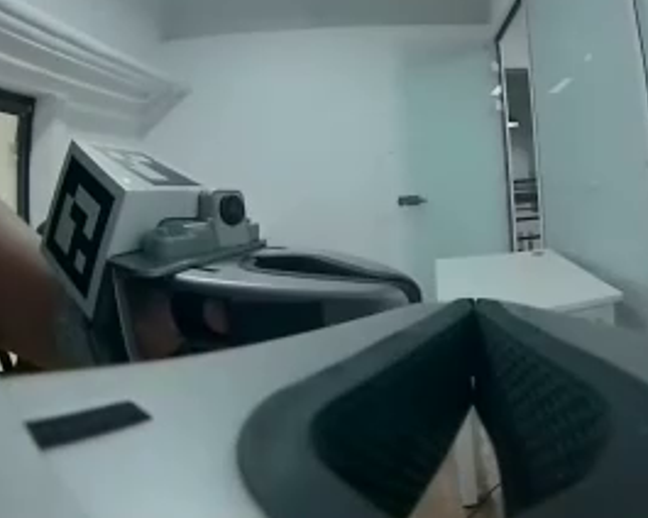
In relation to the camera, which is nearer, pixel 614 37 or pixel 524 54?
pixel 614 37

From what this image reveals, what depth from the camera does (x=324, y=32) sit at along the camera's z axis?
283.3cm

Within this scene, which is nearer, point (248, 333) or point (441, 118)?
point (248, 333)

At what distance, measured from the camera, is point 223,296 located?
16.4cm

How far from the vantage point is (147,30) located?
3.10 m

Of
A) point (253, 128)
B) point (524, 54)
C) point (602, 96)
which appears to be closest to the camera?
point (602, 96)

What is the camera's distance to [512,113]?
8.318 ft

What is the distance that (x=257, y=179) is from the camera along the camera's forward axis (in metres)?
3.18

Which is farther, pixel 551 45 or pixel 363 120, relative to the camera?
pixel 363 120

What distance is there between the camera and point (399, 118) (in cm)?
278.4

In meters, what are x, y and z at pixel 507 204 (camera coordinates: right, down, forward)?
(1.422, -0.375, 2.685)

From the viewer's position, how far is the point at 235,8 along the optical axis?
9.879ft

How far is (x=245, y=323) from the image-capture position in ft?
0.54

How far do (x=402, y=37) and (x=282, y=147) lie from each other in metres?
1.37

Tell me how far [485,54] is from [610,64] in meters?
1.99

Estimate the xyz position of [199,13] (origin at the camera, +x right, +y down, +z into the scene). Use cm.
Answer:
(-134.7, -214.2, 311.5)

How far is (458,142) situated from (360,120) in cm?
82.4

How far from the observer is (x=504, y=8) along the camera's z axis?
1.96 metres

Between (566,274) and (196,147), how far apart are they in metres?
3.05

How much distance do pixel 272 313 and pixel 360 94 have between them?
9.848ft

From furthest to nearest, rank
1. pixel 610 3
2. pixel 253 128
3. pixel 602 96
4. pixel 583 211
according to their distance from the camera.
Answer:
pixel 253 128
pixel 583 211
pixel 602 96
pixel 610 3

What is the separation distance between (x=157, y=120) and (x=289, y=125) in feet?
4.26

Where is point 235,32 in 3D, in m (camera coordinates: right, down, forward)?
(-0.925, -1.914, 3.044)
